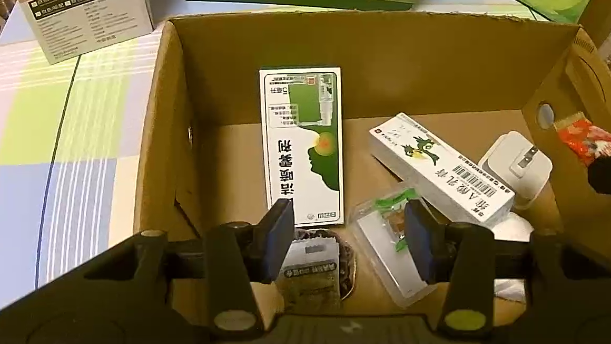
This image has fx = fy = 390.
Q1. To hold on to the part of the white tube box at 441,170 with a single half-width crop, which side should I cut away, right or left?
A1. Left.

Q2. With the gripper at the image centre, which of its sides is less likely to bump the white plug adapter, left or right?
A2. Left.

